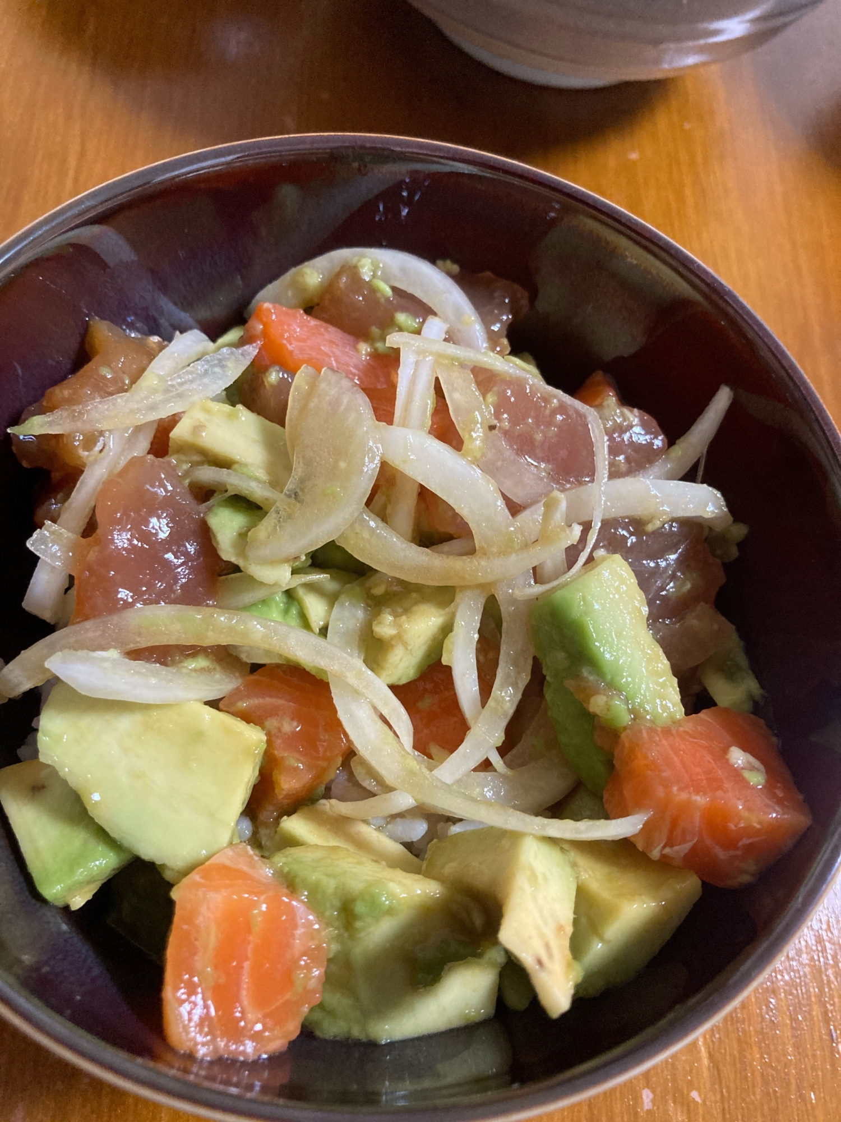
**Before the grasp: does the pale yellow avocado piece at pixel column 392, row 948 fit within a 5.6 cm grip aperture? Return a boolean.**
True

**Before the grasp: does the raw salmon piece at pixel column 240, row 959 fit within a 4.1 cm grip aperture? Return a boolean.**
True

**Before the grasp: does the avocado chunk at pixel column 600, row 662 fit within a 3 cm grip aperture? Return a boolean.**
True

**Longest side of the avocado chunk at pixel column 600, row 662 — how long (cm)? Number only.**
3.6

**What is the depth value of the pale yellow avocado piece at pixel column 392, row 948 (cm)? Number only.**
14.6

